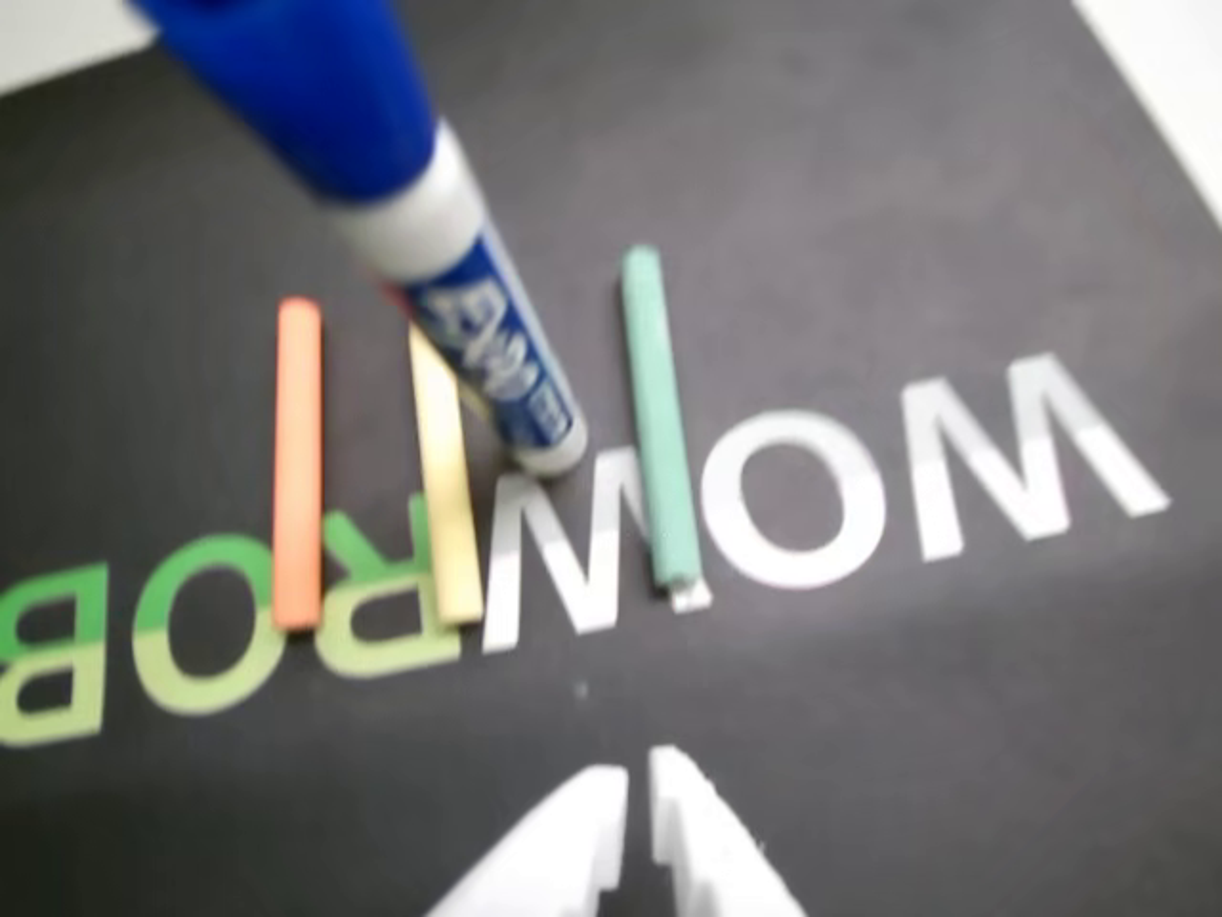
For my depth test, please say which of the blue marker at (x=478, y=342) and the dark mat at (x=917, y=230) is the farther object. the dark mat
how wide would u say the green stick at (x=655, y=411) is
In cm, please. approx. 1.0 cm
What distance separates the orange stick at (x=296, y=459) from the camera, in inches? approx. 6.0 in
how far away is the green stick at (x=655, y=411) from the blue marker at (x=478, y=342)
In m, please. approx. 0.060 m
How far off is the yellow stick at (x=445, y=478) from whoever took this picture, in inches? approx. 5.8 in
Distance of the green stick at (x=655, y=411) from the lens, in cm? approx. 14.5 cm
